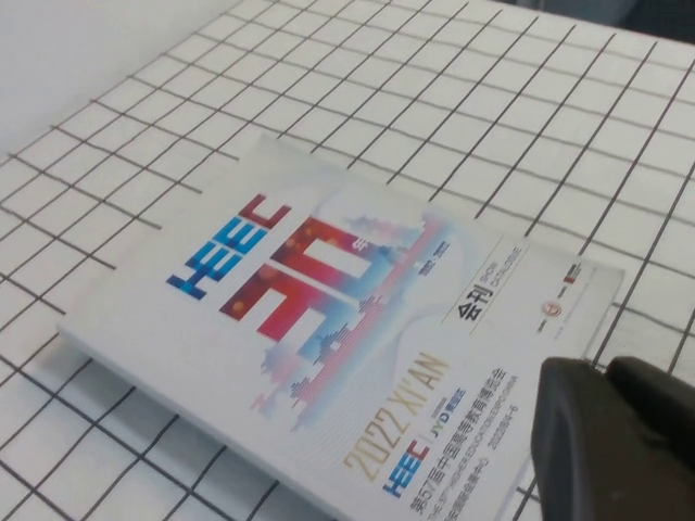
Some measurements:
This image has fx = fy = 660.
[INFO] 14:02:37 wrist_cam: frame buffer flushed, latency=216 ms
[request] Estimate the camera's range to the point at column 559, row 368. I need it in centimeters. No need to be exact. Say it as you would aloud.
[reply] Eleven centimetres.
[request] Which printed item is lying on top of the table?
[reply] A HEEC show catalogue
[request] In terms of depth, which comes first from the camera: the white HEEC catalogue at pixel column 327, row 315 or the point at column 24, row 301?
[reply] The white HEEC catalogue at pixel column 327, row 315.
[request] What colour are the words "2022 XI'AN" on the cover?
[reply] Gold
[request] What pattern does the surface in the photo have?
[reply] A grid of dark lines on white
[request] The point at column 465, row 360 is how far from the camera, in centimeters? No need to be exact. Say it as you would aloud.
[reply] Thirty-seven centimetres.
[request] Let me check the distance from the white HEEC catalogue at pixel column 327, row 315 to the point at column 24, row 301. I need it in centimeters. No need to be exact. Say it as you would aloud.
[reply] Twenty-three centimetres.
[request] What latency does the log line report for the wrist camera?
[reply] 216 ms
